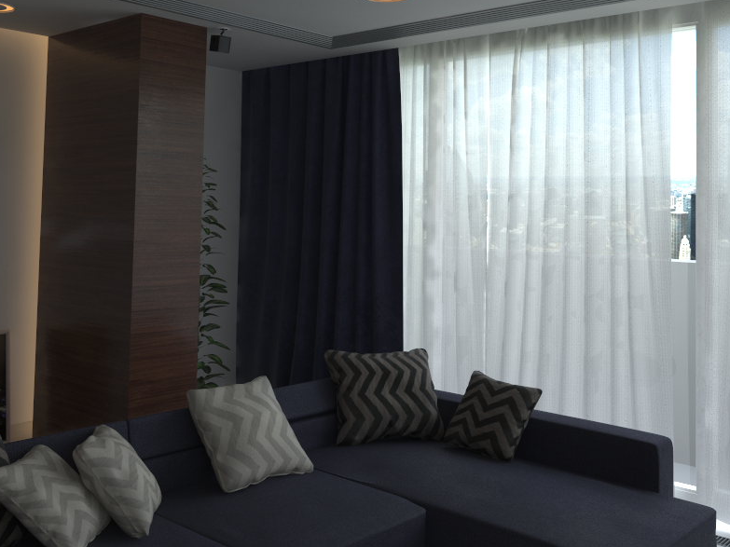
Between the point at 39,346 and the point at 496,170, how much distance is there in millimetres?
3018

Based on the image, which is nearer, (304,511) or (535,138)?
(304,511)

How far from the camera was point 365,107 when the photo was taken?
5477mm

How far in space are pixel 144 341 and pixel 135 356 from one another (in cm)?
9

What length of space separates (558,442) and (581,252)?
113 centimetres

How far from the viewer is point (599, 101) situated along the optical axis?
14.7 feet

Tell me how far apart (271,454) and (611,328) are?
6.50 ft

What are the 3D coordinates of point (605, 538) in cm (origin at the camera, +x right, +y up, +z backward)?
(88, -96, -320)

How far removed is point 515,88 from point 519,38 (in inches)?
12.0

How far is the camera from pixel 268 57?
5.65 meters

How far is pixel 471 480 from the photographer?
12.1ft

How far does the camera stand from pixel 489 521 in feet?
10.9

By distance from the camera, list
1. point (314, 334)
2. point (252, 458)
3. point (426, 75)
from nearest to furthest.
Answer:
1. point (252, 458)
2. point (426, 75)
3. point (314, 334)

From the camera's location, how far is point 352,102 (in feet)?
18.2

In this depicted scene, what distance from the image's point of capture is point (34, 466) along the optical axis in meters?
2.89

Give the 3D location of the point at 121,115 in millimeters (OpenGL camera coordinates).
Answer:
(-1368, 886, -4528)

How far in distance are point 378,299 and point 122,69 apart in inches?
85.8

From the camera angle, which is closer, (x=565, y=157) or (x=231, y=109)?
(x=565, y=157)

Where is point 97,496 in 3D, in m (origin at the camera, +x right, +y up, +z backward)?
(-0.94, -0.78, -2.99)

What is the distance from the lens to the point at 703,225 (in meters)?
4.23

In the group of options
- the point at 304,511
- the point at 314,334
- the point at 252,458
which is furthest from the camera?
the point at 314,334

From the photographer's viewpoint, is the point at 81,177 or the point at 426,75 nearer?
the point at 81,177

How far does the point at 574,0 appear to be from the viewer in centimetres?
397
